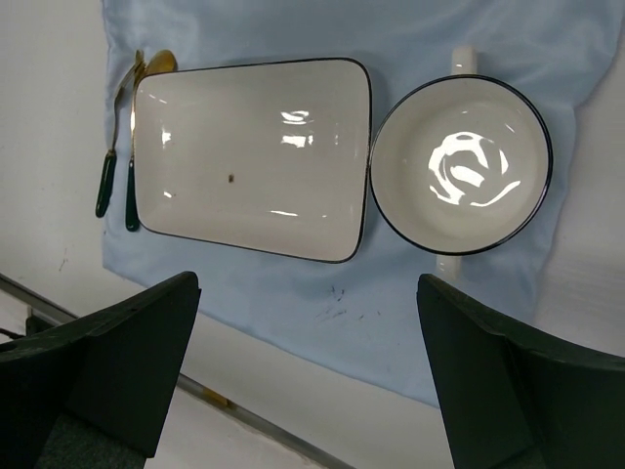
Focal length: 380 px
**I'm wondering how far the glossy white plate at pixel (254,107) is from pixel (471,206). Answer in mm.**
196 mm.

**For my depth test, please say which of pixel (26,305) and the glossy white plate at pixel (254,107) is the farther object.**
Pixel (26,305).

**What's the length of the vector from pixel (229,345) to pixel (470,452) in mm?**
334 mm.

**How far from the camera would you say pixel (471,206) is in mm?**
263 mm.

